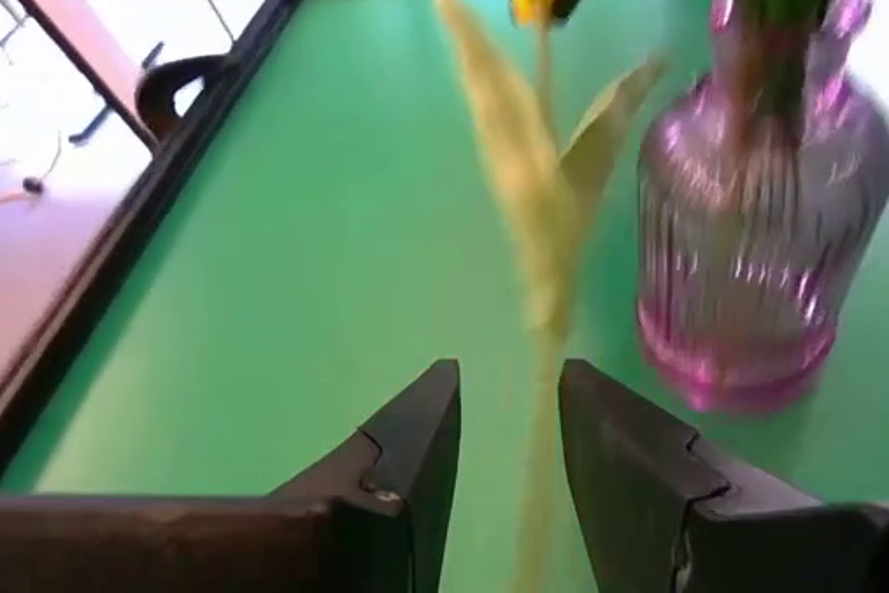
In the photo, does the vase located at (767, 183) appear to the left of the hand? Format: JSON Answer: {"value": false}
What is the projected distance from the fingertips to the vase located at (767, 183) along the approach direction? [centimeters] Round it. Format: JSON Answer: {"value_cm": 3}
